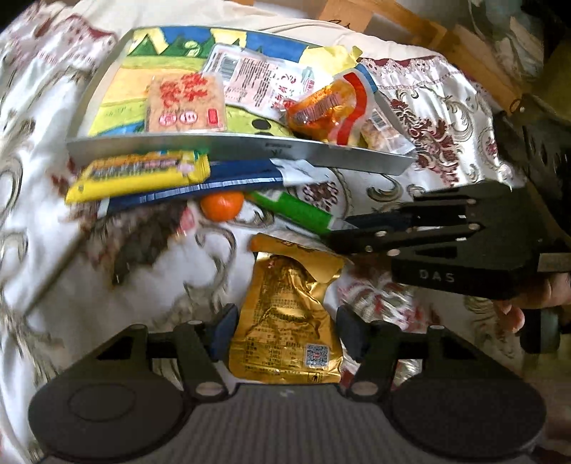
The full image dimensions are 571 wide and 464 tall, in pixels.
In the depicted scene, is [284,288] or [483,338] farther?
[483,338]

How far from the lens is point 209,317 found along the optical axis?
0.479 ft

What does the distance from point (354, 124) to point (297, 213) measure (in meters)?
0.087

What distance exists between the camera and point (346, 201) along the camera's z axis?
244mm

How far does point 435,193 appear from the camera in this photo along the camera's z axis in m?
0.187

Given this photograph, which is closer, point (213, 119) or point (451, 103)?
point (213, 119)

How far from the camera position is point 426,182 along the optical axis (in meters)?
0.262

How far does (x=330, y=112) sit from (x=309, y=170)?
58mm

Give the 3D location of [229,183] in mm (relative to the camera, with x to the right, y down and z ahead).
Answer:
(-40, -45, 180)

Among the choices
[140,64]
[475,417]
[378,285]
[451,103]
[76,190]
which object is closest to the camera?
[475,417]

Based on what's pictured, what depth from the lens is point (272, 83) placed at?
26.0 centimetres

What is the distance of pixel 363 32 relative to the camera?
44.1cm

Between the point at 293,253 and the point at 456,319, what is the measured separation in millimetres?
184

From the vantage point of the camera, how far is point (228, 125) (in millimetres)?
232

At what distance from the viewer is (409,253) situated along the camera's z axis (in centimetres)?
13.1

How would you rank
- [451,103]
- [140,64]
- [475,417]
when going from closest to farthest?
[475,417] → [140,64] → [451,103]

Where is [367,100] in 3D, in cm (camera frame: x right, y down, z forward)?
(6.4, -11.7, 17.9)

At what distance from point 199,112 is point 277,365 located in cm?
20.8

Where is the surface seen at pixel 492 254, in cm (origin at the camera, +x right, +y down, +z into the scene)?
(10.0, 0.3, 10.1)

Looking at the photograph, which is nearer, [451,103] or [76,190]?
[76,190]

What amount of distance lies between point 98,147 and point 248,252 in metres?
0.147

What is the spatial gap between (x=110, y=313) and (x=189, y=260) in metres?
0.065

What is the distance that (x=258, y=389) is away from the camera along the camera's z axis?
0.189ft
